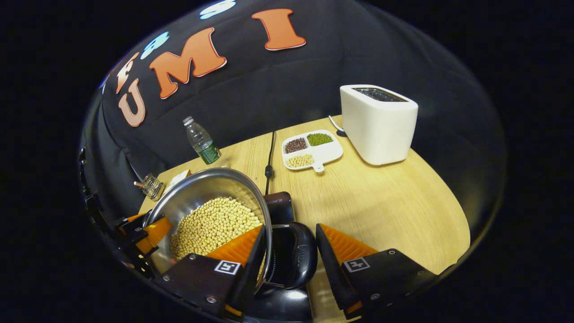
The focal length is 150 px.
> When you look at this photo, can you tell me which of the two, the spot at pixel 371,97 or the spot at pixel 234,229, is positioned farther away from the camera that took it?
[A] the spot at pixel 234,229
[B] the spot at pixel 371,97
B
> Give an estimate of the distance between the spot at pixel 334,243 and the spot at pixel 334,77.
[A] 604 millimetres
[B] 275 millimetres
A
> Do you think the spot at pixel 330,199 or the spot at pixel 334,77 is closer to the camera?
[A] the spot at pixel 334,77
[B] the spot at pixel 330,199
B
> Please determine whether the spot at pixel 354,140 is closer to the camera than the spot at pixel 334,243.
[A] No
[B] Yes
A
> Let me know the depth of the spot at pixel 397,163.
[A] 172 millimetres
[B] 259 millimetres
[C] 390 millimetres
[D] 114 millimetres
B
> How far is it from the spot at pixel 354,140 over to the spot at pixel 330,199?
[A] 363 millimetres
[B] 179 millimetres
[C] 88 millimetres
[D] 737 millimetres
B
